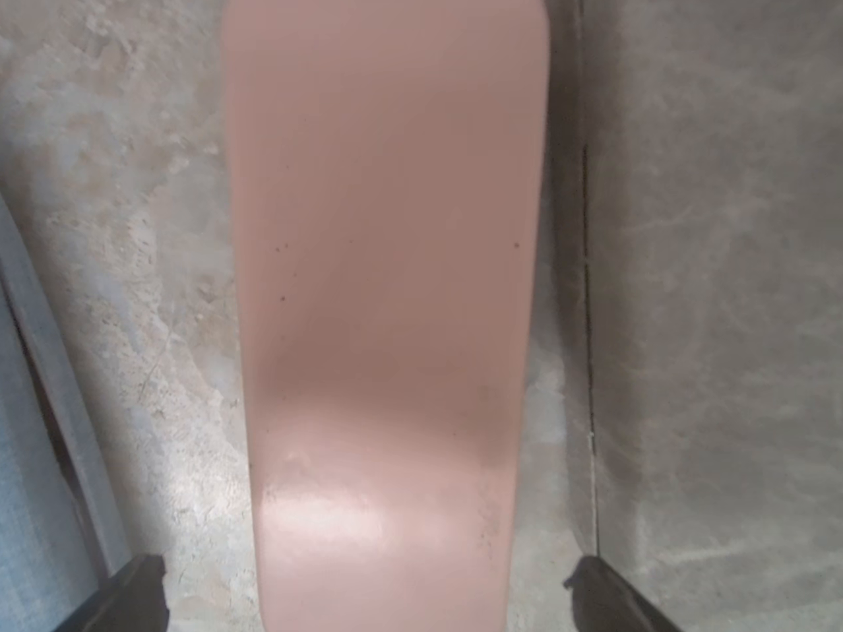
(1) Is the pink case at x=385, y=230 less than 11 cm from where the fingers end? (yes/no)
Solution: yes
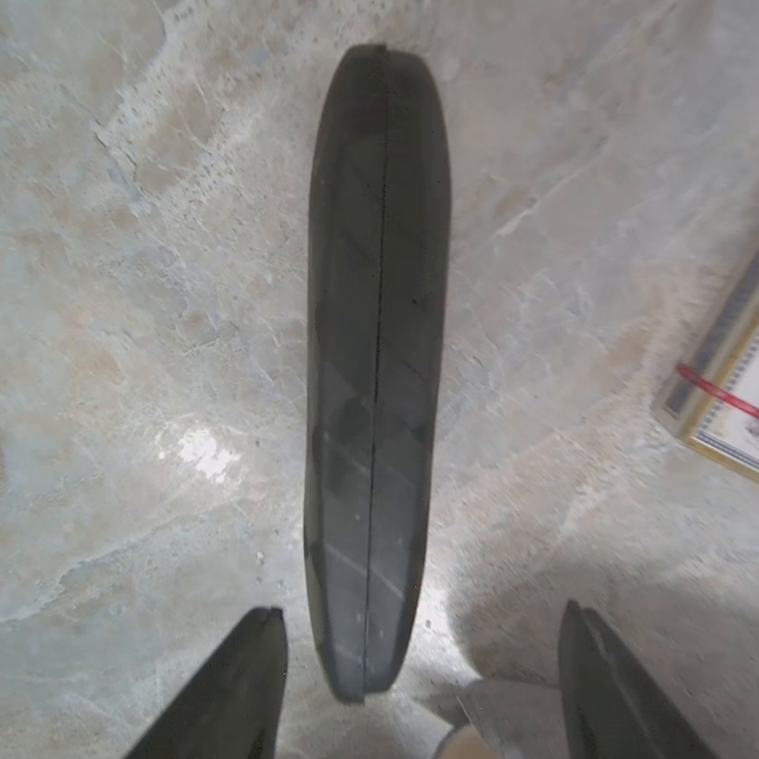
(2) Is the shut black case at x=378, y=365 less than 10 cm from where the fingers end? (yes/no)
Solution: yes
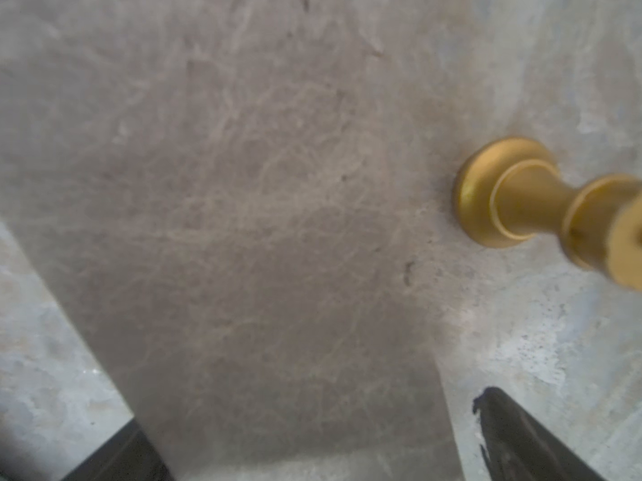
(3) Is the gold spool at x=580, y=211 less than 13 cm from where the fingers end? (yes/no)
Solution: yes
